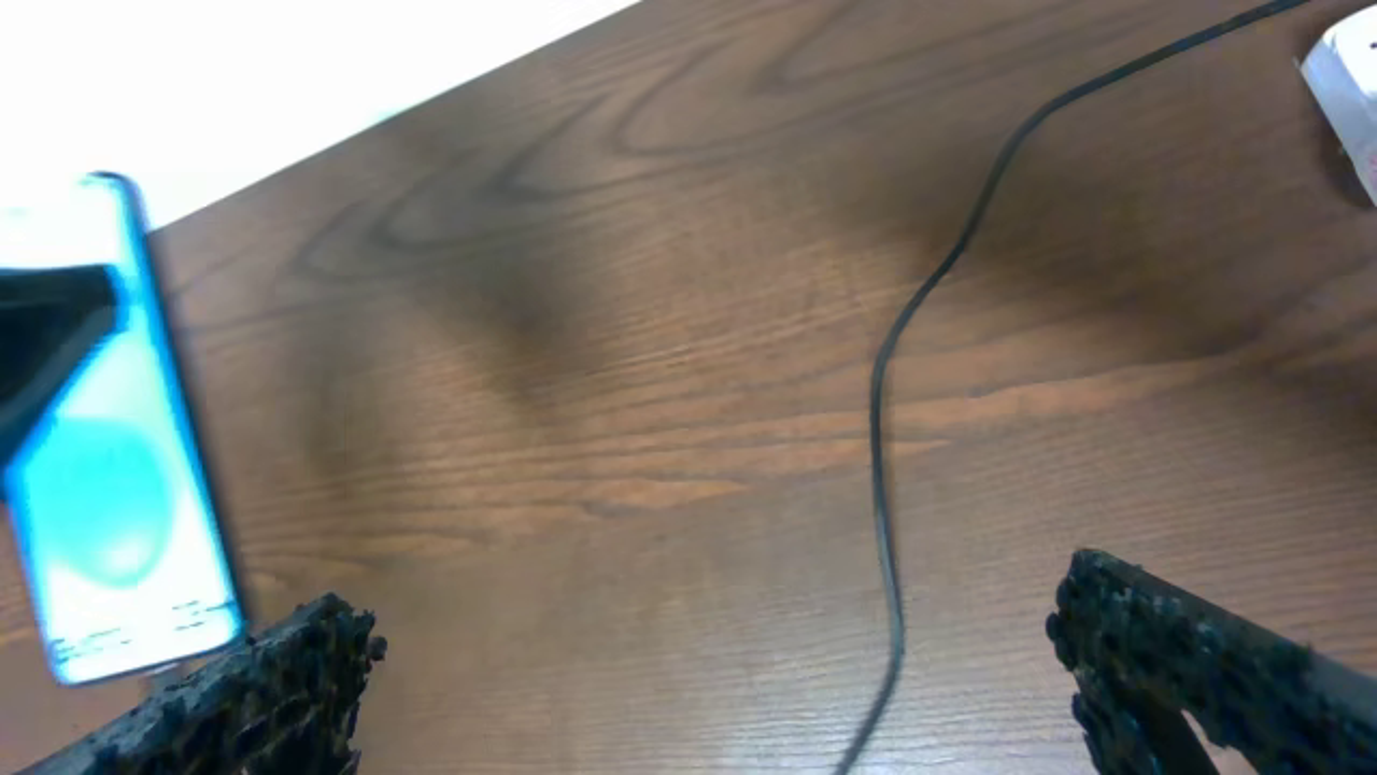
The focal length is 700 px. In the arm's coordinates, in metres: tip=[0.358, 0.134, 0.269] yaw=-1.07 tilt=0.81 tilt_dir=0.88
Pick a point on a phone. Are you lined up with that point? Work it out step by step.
Phone: pixel (108, 481)
Where the gripper would land if lowered vertically: (889, 618)
Error right in the picture: about -0.208 m
Error up in the picture: about 0.041 m
Picture right, in the arm's axes = (cos(yaw), sin(yaw)) = (cos(-1.07), sin(-1.07)) = (0.480, -0.877)
Picture up, in the arm's axes = (-sin(yaw), cos(yaw)) = (0.877, 0.480)
Move = error right * picture right + error up * picture up = -0.208 * (0.480, -0.877) + 0.041 * (0.877, 0.480) = (-0.064, 0.202) m
New position = tip + move = (0.358, 0.134) + (-0.064, 0.202) = (0.294, 0.336) m
Length of the move = sqrt((-0.064)^2 + 0.202^2) = 0.212 m
Lined up (within 0.02 m)? 0.212 >= 0.02, so no
